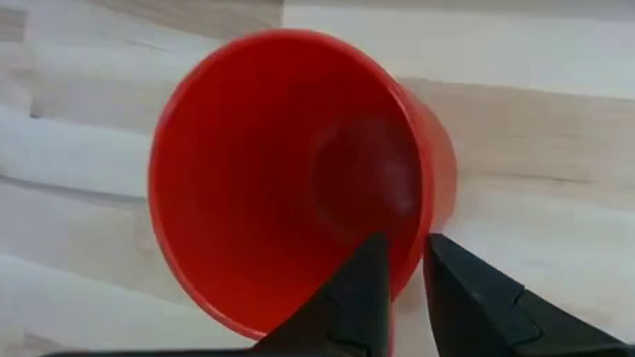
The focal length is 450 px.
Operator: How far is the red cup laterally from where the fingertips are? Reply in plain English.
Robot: My estimate is 4.1 cm to the left.
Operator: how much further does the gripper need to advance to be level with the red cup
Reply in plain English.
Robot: The red cup is 8.7 cm ahead.
